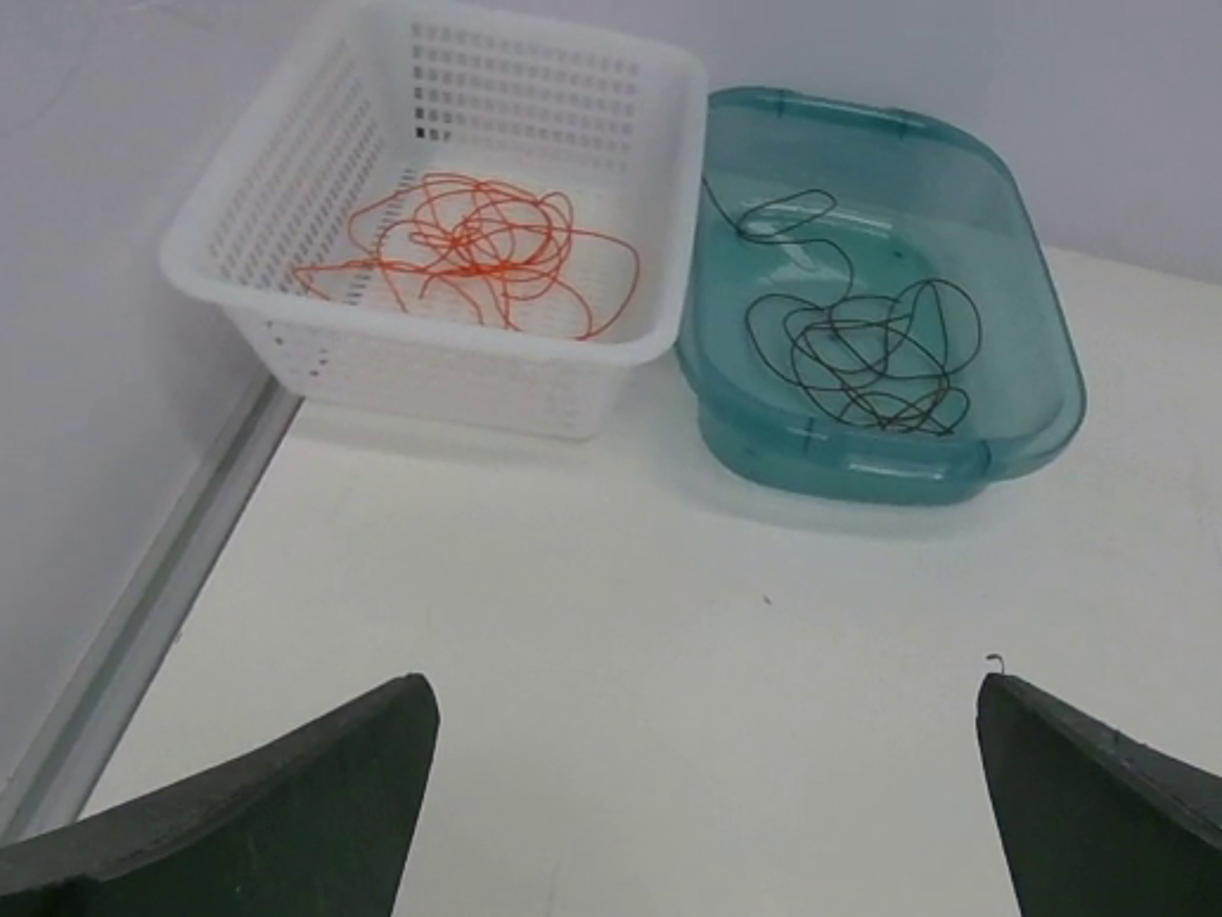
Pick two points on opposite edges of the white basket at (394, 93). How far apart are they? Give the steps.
True size ≈ 26.7 cm
Edge pixels: (210, 169), (690, 256)
Size in the image = √((690 − 210)² + (256 − 169)²) = 488 px
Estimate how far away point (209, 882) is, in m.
0.08
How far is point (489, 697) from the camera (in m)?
0.47
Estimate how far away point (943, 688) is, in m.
0.52
